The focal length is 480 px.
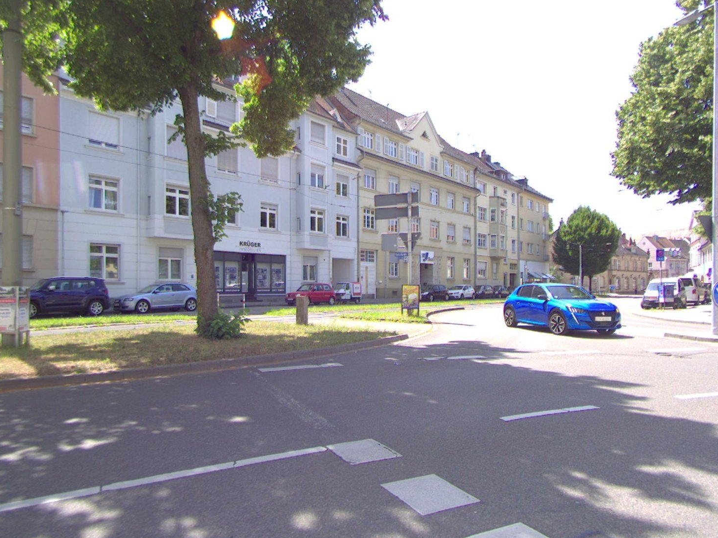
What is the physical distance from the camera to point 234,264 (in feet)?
104

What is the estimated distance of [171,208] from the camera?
1062 inches

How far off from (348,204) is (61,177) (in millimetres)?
22209

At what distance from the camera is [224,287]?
30733 millimetres

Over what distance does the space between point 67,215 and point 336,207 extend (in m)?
20.6

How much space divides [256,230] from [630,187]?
2222 centimetres

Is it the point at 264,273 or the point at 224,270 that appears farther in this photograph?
the point at 264,273

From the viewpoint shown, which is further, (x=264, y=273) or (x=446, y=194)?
(x=446, y=194)

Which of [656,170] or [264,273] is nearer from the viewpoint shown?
[656,170]

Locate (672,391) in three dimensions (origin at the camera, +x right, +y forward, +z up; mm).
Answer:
(4078, 6601, -1545)

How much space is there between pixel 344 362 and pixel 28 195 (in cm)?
2127

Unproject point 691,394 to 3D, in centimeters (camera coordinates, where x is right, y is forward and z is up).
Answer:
(424, 649, -155)

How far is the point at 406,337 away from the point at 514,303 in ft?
20.3

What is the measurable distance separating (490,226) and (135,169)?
4584 centimetres

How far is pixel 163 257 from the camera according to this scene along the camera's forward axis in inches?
1099

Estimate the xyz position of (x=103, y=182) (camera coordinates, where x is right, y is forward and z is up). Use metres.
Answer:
(-13.51, 24.78, 4.39)

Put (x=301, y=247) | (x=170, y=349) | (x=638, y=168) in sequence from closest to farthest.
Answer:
(x=170, y=349) < (x=638, y=168) < (x=301, y=247)

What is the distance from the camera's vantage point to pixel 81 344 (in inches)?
323

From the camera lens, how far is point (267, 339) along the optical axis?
900 centimetres

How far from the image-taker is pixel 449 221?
54.4 m

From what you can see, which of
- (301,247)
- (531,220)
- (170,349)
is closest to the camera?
(170,349)

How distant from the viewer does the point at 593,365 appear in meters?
8.49

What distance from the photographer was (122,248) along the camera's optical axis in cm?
2534
